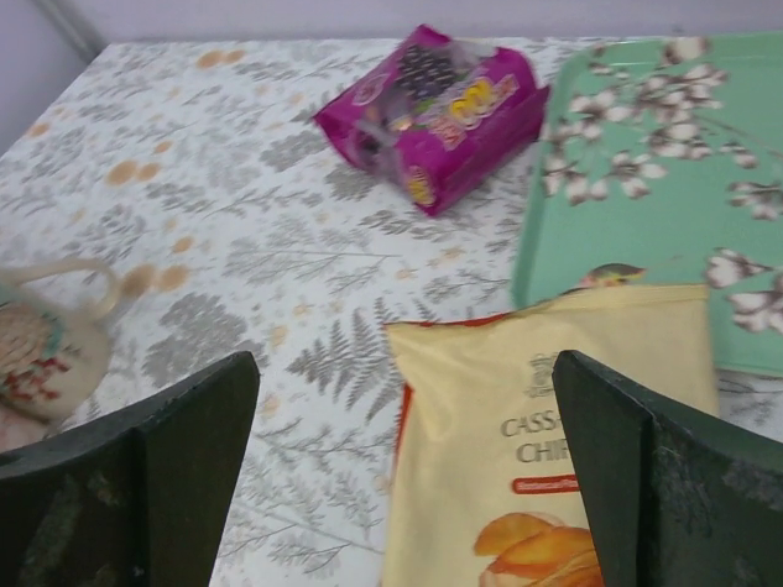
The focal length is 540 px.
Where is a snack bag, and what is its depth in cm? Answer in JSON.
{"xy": [440, 111], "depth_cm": 40.0}
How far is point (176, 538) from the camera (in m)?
0.099
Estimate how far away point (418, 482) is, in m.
0.323
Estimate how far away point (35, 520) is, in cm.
6.3
